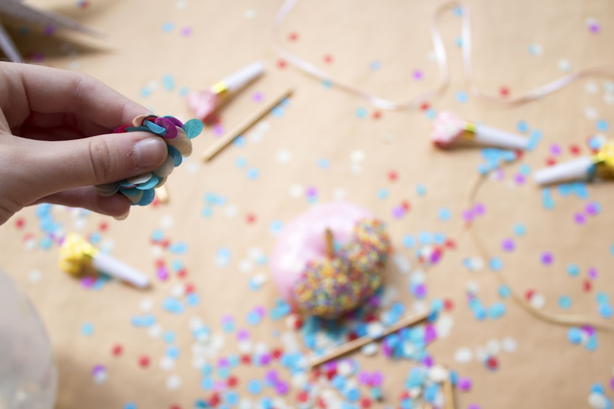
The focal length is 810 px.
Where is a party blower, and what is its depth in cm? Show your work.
Location: (472, 133)
Edge pixels: (434, 127), (527, 143)
Size in the image = √((527 − 434)² + (143 − 127)²) = 94 px
True size ≈ 7.3 cm
Distance = focal length × true size / size in the image = 810 × 7.3 / 94 = 62.9 cm
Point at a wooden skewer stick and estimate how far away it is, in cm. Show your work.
Location: (367, 339)
Edge pixels: (309, 363), (430, 312)
Size in the image = √((430 − 309)² + (363 − 312)²) = 131 px
True size ≈ 9.2 cm
Distance = focal length × true size / size in the image = 810 × 9.2 / 131 = 56.9 cm
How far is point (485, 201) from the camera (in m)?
0.617
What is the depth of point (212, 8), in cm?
71.4
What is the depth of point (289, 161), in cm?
64.0
